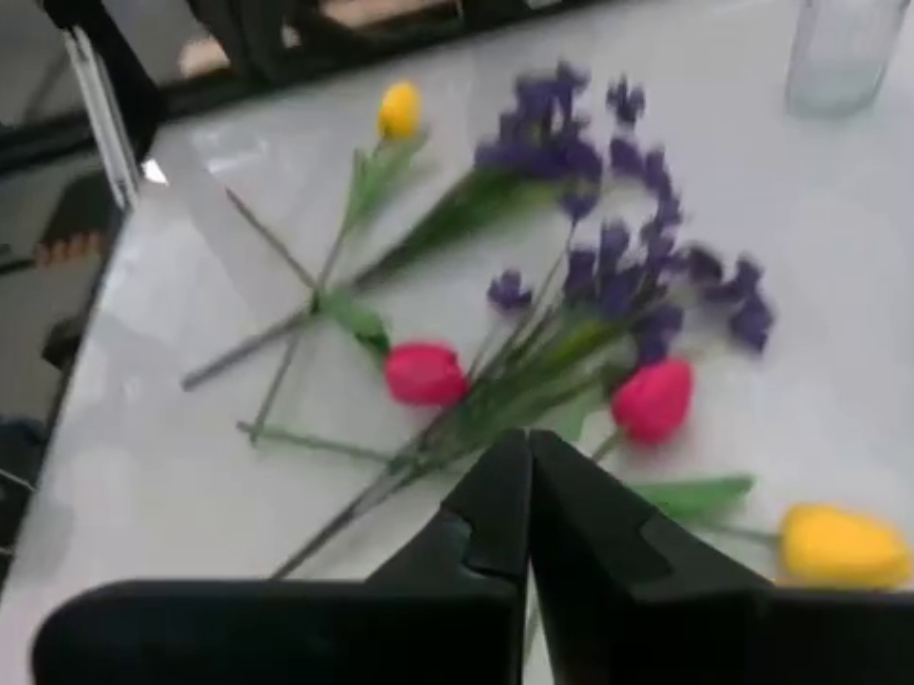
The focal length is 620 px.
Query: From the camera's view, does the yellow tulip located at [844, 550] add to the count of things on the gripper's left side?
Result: no
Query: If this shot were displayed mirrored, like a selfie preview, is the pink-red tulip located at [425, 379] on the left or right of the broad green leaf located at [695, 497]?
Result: right
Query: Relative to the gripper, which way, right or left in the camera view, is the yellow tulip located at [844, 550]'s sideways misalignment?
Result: right
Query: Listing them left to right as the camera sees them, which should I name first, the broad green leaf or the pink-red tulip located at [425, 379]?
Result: the pink-red tulip
